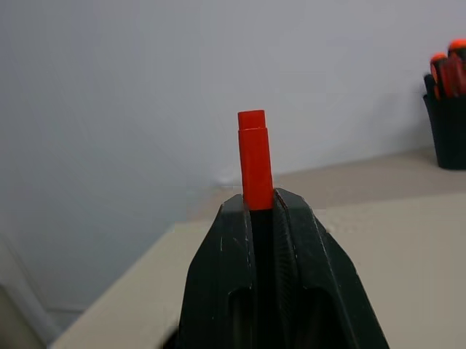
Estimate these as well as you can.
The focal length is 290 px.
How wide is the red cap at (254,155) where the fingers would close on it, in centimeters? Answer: 1.0 centimeters, roughly.
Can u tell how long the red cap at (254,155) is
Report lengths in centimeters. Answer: I make the red cap at (254,155) about 3.4 centimeters.
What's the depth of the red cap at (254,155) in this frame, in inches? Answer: The camera is 3.7 inches from the red cap at (254,155).
